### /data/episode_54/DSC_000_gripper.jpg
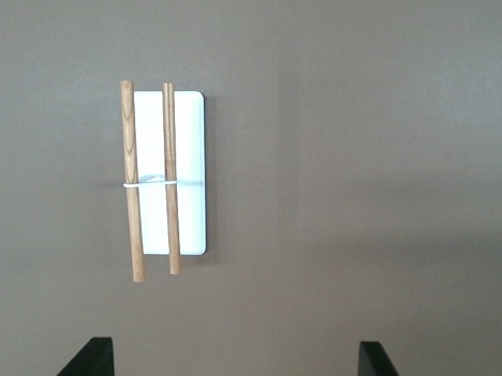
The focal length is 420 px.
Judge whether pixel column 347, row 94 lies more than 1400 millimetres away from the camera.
Nope.
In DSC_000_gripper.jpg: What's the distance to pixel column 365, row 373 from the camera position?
141 millimetres.
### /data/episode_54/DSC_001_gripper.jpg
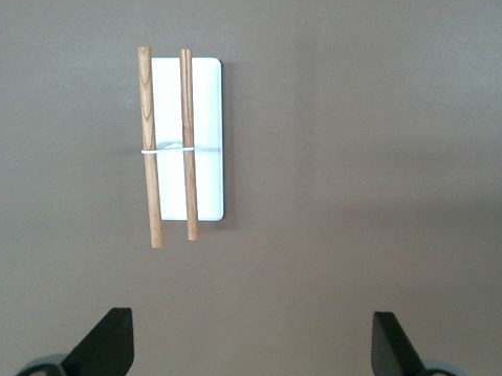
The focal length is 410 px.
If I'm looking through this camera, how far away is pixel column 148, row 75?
474 millimetres.
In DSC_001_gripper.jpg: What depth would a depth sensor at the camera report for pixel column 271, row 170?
609 millimetres.
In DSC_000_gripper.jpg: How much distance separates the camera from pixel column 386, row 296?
624 millimetres.
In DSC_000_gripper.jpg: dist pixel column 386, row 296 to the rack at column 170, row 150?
389 millimetres.
